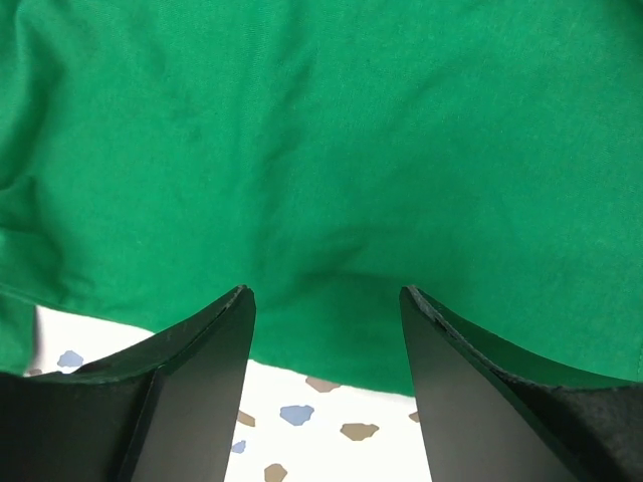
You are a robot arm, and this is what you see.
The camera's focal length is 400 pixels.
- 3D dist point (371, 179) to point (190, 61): 9.1 centimeters.
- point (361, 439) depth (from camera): 19.4 centimeters.
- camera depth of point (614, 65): 13.5 centimeters.
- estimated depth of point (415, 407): 18.4 centimeters.
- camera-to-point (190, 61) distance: 16.5 centimeters.
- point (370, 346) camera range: 18.1 centimeters.
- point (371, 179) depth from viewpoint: 16.2 centimeters.
